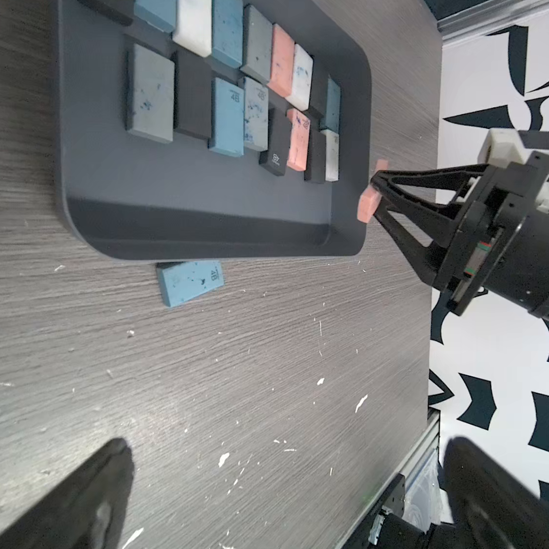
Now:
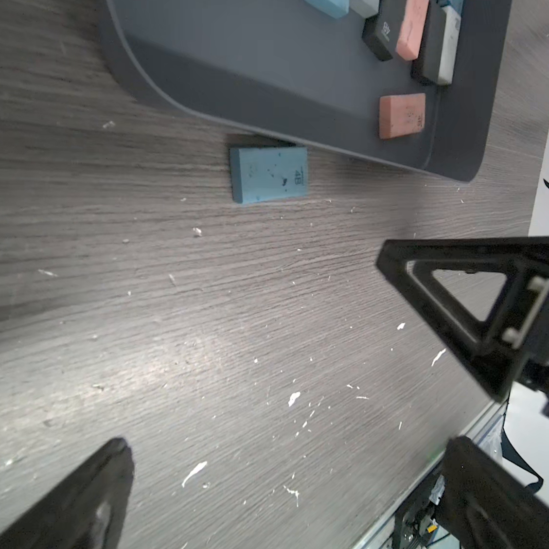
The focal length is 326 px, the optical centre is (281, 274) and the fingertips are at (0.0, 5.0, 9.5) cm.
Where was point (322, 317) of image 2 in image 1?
[244, 384]
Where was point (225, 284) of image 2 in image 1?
[156, 370]
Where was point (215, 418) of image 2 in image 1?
[150, 486]
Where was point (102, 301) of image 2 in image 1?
[50, 400]
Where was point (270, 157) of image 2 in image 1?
[189, 268]
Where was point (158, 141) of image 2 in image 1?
[98, 272]
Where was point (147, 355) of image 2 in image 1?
[88, 439]
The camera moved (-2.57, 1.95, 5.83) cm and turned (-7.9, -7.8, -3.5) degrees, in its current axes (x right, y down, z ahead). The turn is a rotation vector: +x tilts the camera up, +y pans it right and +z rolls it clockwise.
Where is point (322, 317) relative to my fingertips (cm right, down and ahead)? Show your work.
In image 1: (244, 384)
Lens distortion: small
Without the rotation = (244, 384) rotated by (7.9, 7.8, 3.5) degrees = (284, 334)
Shift in x = 284 - 322 = -38 px
Pixels from centre = 284 - 281 = 3 px
Depth = (focal length · move right - pixels from centre · move ahead) / shift = (326 · (-2.57) - 3 · 5.83) / (-38) = (-837.82 - 17.49) / (-38) = -855.31 / (-38) = 22.5 cm
Right of the camera ≈ 2.8 cm
Down from the camera ≈ 2.8 cm
From the fingertips = (right, down, depth) - fingertips = (2.8, 2.8, 22.5) - (0.0, 5.0, 9.5) = (2.8, -2.2, 13.0) cm
Would the fingertips close on that exact spot? no
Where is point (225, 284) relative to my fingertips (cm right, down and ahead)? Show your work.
In image 1: (156, 370)
Lens distortion: small, but non-square pixels can throw off triangulation
Depth ≈ 17.2 cm
Right of the camera = (x - centre x) · depth / focal length = (225 - 281) · 17.2 / 326 = -3.0 cm
Down from the camera = (y - centre y) · depth / focal length = (284 - 274) · 17.2 / 326 = 0.5 cm
From the fingertips = (right, down, depth) - fingertips = (-3.0, 0.5, 17.2) - (0.0, 5.0, 9.5) = (-3.0, -4.5, 7.7) cm
Would the fingertips close on that exact spot? no
